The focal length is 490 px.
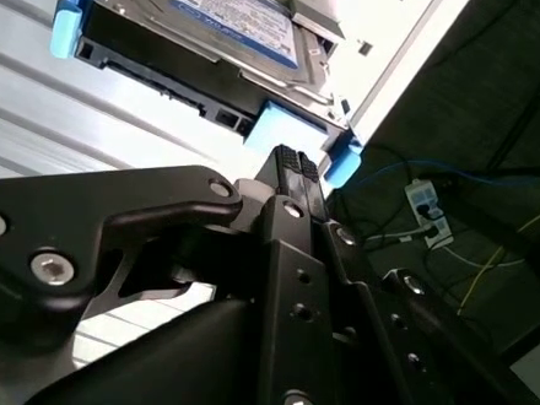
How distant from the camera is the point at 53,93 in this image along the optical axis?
1.105ft

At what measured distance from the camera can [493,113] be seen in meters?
1.236

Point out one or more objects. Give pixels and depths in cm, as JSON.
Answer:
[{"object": "disk", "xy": [225, 23], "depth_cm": 20.6}]

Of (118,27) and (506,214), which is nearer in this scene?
(118,27)

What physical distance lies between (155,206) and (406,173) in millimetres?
1305

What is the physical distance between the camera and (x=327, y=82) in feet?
0.701

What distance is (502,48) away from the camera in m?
1.151

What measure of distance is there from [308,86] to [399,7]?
0.152 metres

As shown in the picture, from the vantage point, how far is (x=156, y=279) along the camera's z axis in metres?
0.105

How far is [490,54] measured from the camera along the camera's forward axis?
1160 millimetres

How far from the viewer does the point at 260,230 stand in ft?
0.371

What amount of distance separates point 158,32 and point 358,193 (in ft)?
4.072

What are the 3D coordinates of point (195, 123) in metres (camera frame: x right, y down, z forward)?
(-0.054, -0.057, 0.351)

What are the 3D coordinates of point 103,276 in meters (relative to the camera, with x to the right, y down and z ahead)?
(-0.032, 0.014, 0.093)

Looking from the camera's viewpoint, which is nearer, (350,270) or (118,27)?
(350,270)

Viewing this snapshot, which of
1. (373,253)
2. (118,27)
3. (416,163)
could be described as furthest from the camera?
(373,253)

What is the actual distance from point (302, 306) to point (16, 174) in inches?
13.90

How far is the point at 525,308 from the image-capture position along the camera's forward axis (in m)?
1.587
